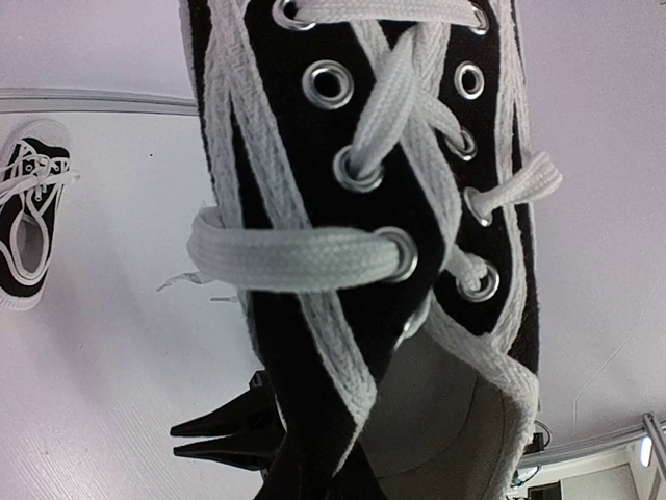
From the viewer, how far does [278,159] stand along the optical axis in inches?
2.38

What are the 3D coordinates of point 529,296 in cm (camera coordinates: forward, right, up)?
(7.6, 5.0, -1.3)

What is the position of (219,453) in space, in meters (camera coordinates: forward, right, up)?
(0.225, -0.079, -0.157)

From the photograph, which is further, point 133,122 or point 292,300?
point 133,122

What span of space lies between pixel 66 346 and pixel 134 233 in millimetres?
199

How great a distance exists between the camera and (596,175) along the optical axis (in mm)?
509

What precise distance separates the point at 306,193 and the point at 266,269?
0.015 metres

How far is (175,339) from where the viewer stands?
49.0 cm

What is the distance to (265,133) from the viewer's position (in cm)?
6.0

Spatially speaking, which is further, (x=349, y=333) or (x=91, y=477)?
(x=91, y=477)

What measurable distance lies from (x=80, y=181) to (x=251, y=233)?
490mm

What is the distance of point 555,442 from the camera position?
2.164 ft

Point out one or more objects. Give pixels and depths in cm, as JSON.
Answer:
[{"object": "small shoe", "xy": [29, 229], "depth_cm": 28.3}]

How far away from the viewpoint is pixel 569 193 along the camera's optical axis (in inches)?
21.29

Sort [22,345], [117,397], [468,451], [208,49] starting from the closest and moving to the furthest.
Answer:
1. [208,49]
2. [468,451]
3. [22,345]
4. [117,397]

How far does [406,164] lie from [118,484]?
49.7 centimetres

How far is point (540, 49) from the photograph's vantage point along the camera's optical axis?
497 millimetres

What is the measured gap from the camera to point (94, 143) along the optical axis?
444 mm
